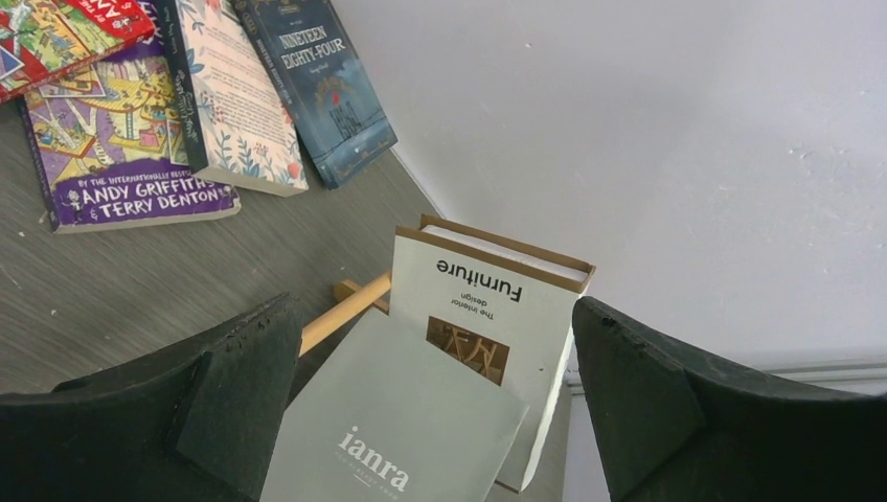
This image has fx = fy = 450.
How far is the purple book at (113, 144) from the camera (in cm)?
32.4
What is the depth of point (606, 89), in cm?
54.0
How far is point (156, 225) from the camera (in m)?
0.370
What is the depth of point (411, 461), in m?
0.327
